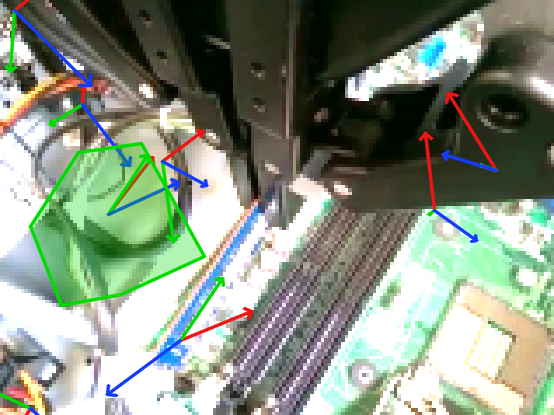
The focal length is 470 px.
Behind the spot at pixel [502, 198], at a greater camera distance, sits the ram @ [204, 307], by 65mm.
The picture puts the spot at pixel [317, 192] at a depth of 128mm.
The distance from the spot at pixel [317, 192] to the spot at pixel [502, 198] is 54mm.
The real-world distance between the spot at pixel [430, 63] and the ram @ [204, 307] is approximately 180mm.
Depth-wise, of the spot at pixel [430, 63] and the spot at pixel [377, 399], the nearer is the spot at pixel [377, 399].
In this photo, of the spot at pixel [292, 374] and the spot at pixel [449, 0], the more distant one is the spot at pixel [292, 374].
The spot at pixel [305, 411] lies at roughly 183mm from the camera.
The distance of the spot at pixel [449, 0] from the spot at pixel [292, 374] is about 158mm.
